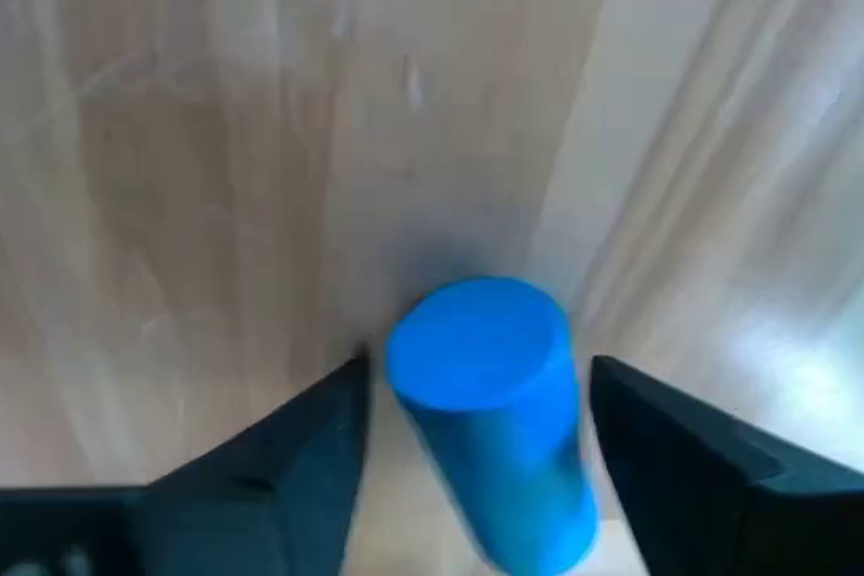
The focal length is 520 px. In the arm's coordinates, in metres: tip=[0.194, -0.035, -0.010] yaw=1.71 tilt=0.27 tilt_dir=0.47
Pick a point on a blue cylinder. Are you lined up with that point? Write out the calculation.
Blue cylinder: pixel (500, 407)
Where the gripper would land: (485, 378)
Offset right in the picture ≈ -0.003 m
Offset up in the picture ≈ 0.019 m, after correcting for the viewing angle (in raw pixels, the point is below the landing spot)
Picture right, in the arm's axes = (cos(yaw), sin(yaw)) = (cos(1.71), sin(1.71)) = (-0.139, 0.990)
Picture up, in the arm's axes = (-sin(yaw), cos(yaw)) = (-0.990, -0.139)
Move = offset right * picture right + offset up * picture up = -0.003 * (-0.139, 0.990) + 0.019 * (-0.990, -0.139) = (-0.018, -0.006) m
New position = tip + move = (0.194, -0.035) + (-0.018, -0.006) = (0.176, -0.041) m
Length of the move = sqrt((-0.018)^2 + (-0.006)^2) = 0.019 m
Lined up (within 0.02 m)? 0.019 < 0.02, so yes
